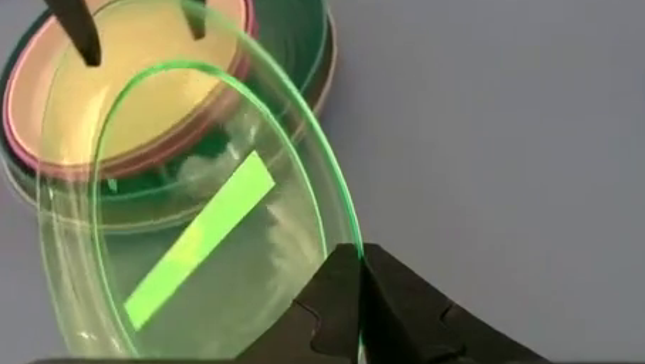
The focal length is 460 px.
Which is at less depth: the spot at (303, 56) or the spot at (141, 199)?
The spot at (141, 199).

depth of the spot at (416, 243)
Around 27.3 centimetres.

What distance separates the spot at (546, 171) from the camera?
Around 28.6 centimetres.

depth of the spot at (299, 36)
Around 33.2 centimetres.

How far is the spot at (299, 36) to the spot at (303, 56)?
Around 2.2 centimetres.

